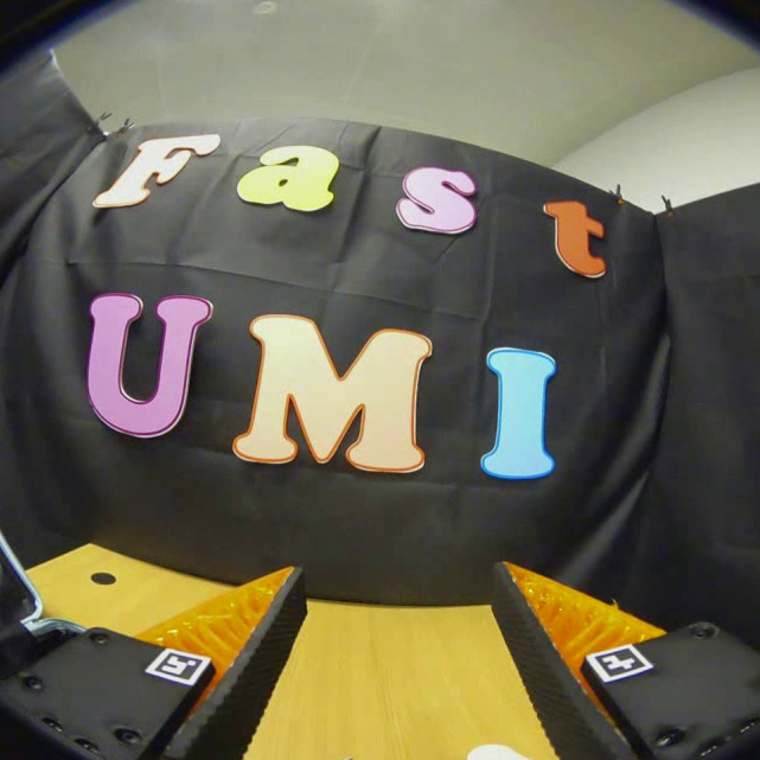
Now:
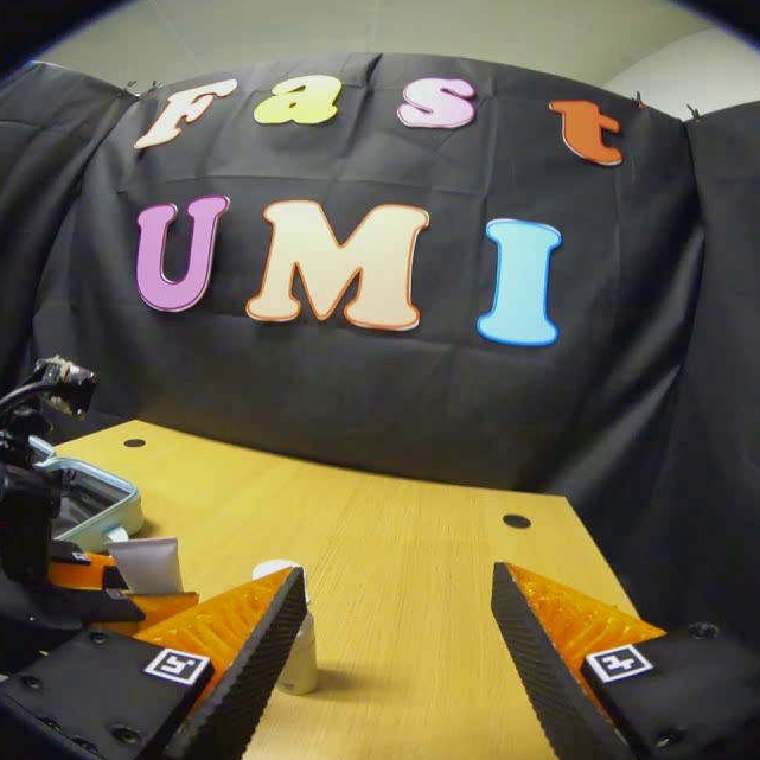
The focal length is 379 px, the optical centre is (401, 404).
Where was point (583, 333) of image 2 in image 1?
[574, 458]
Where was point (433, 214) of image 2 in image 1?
[435, 341]
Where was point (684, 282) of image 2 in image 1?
[654, 392]
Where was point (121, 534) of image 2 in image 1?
hidden
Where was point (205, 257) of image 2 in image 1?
[181, 377]
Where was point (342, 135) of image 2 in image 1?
[337, 231]
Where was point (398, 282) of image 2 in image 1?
[403, 422]
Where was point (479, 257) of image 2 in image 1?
[481, 391]
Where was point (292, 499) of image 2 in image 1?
[317, 656]
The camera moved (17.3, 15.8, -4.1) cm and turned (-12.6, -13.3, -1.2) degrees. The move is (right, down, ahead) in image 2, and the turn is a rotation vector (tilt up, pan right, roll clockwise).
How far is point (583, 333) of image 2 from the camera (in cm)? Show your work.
Same point in image 1: (574, 458)
Lens distortion: too large to triangulate
Depth by eye ≈ 73.0 cm
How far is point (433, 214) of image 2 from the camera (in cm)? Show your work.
Same point in image 1: (435, 341)
Lens distortion: too large to triangulate
Depth by eye ≈ 70.8 cm
